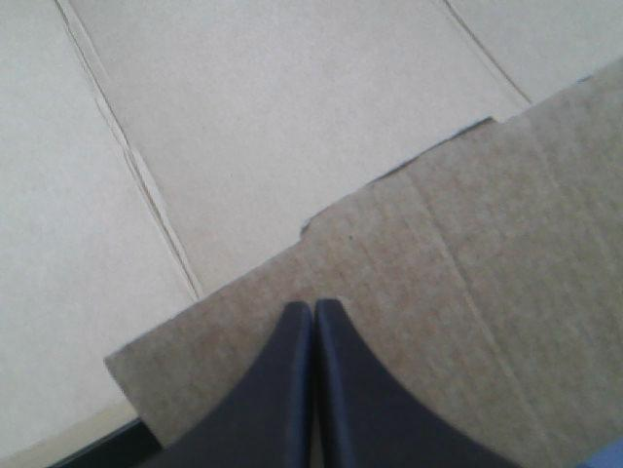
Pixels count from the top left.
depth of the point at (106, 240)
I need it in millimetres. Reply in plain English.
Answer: The point at (106, 240) lies at roughly 236 millimetres from the camera.
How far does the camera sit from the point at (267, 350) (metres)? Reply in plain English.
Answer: The point at (267, 350) sits 0.092 metres from the camera.
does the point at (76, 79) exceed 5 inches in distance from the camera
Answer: yes
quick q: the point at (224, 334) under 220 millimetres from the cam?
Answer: yes
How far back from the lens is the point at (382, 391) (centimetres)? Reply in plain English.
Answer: The distance from the camera to the point at (382, 391) is 7.7 centimetres.
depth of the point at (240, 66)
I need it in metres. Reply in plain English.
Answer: Seen from the camera, the point at (240, 66) lies at a depth of 0.250 metres.
